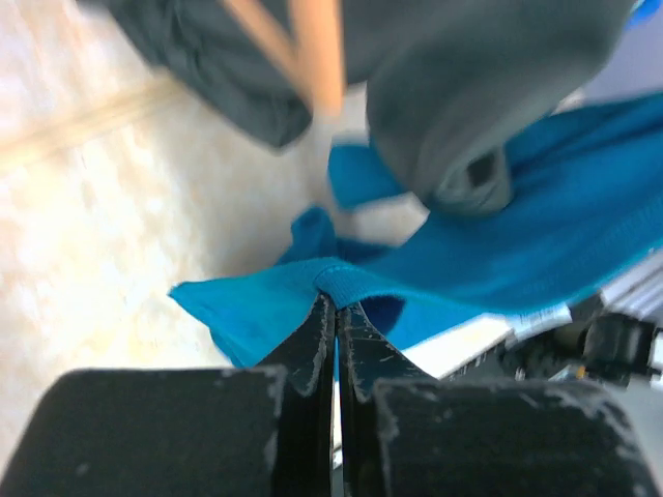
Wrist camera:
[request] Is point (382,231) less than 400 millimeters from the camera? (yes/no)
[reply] no
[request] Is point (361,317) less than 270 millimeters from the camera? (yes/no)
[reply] yes
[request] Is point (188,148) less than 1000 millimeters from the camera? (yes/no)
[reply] yes
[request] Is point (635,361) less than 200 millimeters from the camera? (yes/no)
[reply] no
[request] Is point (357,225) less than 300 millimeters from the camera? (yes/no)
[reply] no
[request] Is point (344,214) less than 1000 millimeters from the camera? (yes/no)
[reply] yes
